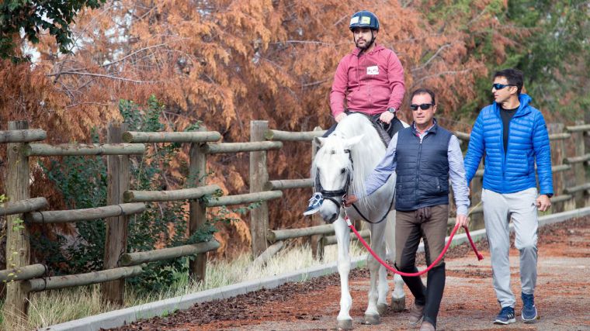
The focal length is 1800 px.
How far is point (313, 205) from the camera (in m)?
13.380
